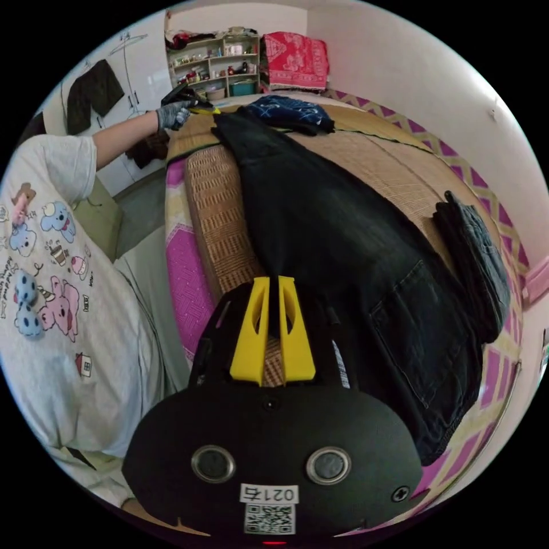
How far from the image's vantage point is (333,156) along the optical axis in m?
0.36

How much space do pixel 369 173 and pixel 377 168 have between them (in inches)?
2.85

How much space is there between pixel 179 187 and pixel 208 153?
0.15 meters

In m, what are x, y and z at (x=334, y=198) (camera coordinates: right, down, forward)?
(0.115, -0.147, 0.261)

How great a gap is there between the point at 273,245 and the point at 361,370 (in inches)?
7.64

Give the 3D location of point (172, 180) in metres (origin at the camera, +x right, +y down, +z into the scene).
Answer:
(-0.264, -0.259, 0.330)

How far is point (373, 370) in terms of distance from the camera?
151mm

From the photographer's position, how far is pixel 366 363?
156 mm

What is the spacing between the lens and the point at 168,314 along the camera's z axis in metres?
0.32

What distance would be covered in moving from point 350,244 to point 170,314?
38.4cm

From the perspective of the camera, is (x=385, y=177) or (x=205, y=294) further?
(x=385, y=177)

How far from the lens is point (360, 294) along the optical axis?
181 mm

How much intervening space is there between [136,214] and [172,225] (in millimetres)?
2088

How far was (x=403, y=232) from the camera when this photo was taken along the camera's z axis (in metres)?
0.24

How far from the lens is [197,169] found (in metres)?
0.32

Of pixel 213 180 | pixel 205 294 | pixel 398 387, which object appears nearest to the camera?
pixel 398 387

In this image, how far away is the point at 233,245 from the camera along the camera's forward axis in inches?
9.31

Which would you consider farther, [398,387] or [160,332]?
[160,332]

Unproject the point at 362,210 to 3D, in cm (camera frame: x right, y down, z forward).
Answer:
(16.8, -12.5, 25.4)

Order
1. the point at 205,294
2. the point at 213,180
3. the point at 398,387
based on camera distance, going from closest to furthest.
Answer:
the point at 398,387
the point at 205,294
the point at 213,180

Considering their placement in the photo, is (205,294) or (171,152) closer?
(205,294)

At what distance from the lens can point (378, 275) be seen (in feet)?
0.63

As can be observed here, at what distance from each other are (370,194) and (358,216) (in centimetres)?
10.1
